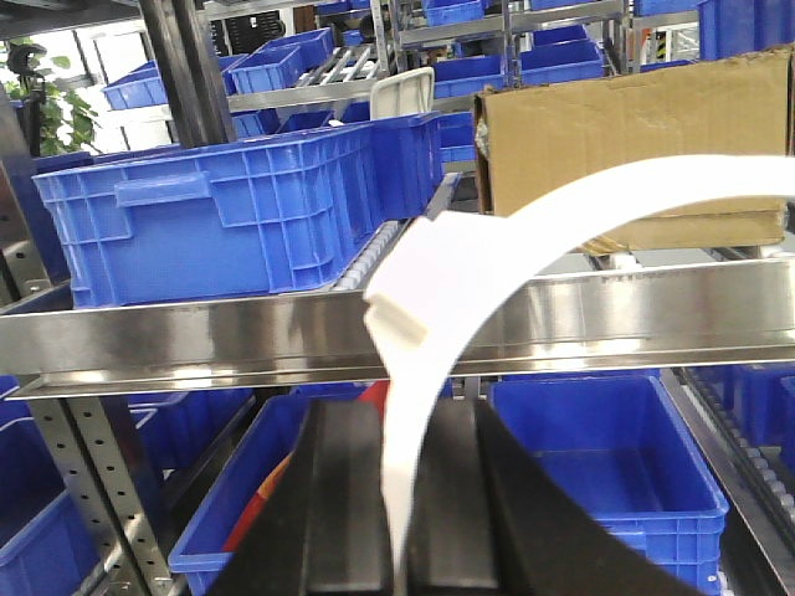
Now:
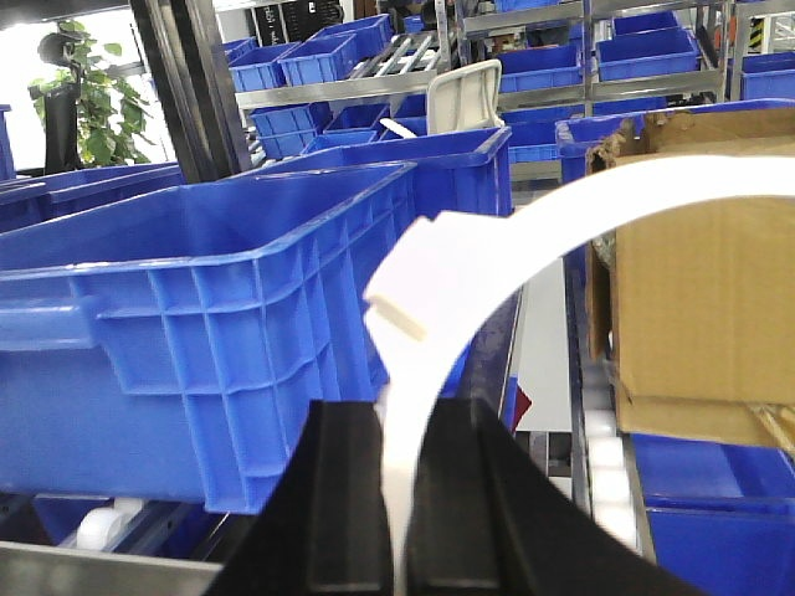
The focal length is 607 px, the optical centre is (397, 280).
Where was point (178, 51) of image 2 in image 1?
[181, 54]
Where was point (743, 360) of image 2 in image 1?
hidden
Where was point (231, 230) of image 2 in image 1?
hidden
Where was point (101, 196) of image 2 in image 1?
hidden
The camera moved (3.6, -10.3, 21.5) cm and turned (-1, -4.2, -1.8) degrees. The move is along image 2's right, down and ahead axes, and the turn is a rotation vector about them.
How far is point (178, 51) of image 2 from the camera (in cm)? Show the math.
Same point in image 1: (181, 54)
Lens distortion: small
Without the rotation = (181, 54) rotated by (1, 4.2, 1.8) degrees = (236, 41)
Parallax in x = 236 − 178 = 58 px
Pixels from centre = 236 − 397 = -161 px
Depth = (focal length × move right − pixels from centre × move ahead) / parallax = (607 × 3.6 − (-161) × 21.5) / 58 = (2185.2 − (-3461.5)) / 58 = 5646.7 / 58 = 97.4 cm
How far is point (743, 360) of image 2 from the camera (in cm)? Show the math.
Same point in image 1: hidden, so can't triangulate
Estimated depth ≈ 37.2 cm
